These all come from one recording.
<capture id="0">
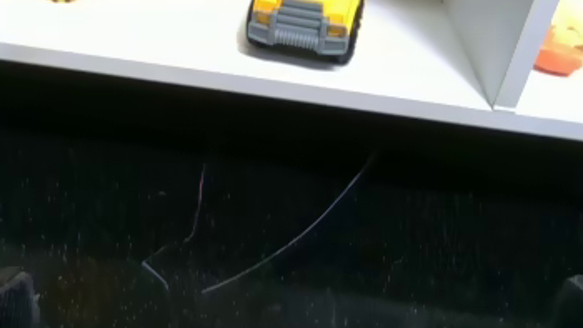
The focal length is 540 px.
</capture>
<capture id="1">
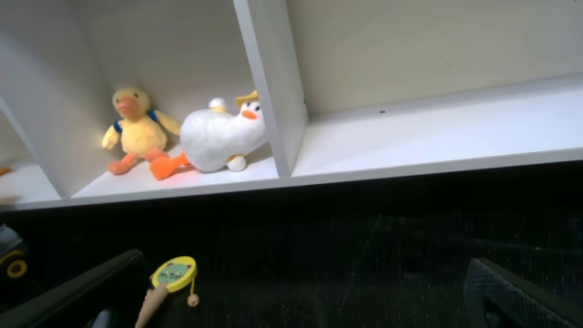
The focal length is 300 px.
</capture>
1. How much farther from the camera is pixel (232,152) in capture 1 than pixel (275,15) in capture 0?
64 mm
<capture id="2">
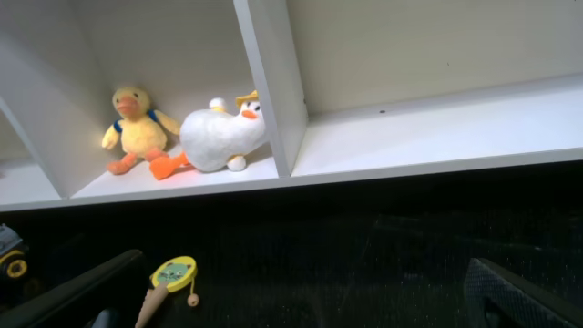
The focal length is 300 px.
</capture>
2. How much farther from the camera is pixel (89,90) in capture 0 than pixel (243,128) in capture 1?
100 mm
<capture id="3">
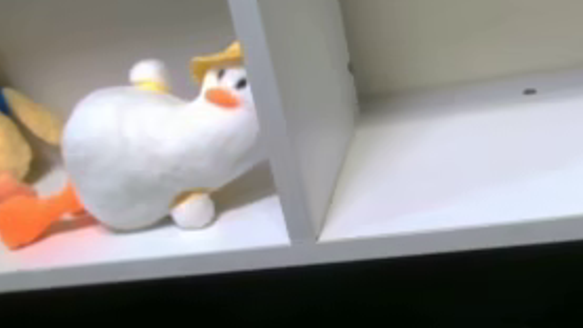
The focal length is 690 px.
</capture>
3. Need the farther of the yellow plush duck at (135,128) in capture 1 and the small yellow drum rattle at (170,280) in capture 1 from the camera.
the yellow plush duck
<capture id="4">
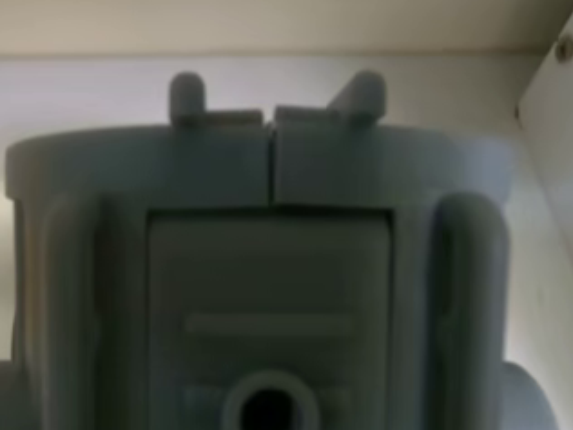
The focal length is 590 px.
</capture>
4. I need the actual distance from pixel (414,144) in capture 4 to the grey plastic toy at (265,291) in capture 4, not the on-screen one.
21 mm
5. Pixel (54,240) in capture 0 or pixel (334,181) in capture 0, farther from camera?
pixel (334,181) in capture 0
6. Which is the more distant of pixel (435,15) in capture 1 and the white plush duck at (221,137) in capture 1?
pixel (435,15) in capture 1
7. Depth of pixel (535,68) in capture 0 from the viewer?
348 mm
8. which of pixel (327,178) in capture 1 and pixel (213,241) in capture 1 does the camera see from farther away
pixel (213,241) in capture 1
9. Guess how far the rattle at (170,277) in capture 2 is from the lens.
324 mm
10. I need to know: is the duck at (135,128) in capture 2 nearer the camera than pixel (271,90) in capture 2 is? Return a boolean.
false
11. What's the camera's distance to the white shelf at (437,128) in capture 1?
356 mm
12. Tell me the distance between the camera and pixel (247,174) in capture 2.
343 mm
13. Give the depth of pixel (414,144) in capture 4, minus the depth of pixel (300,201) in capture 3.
-250 mm
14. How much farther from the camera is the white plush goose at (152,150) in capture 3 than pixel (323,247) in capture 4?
281 mm
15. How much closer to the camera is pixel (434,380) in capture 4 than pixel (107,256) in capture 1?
325 mm
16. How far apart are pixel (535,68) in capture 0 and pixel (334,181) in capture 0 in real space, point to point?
149 mm
